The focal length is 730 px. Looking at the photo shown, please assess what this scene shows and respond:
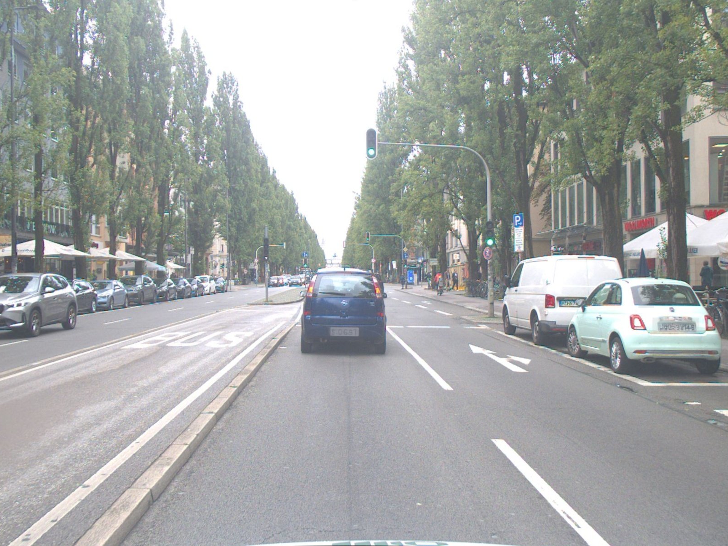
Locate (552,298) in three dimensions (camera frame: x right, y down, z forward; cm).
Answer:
(408, 54, 1601)

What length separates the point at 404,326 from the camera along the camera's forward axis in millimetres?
21873

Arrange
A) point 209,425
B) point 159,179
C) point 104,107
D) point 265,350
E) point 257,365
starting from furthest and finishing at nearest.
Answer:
point 159,179 > point 104,107 > point 265,350 > point 257,365 > point 209,425

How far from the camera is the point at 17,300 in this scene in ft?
62.7

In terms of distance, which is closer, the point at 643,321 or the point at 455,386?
the point at 455,386

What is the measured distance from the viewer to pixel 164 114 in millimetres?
61253

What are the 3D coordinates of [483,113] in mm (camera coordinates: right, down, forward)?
(6398, -8116, 39258)

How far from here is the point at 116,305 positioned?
35.6m

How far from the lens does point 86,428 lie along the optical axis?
6.68 meters

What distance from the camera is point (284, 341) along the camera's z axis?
16.7m

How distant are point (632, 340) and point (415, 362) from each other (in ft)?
11.8

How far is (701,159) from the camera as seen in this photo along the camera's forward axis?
34295mm

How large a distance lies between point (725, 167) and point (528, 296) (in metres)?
28.4

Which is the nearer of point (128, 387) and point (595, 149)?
point (128, 387)

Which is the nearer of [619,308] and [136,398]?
[136,398]

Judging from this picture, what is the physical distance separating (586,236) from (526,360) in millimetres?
38001

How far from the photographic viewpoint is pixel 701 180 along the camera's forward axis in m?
34.3

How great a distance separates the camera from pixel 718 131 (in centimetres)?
3438

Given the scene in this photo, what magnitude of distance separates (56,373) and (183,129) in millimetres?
63912

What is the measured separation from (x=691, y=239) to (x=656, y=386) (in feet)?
45.8

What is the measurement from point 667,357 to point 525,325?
582cm

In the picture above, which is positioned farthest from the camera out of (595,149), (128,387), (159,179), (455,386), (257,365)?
(159,179)

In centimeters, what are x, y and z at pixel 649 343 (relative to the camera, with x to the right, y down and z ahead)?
(446, 105, 1157)
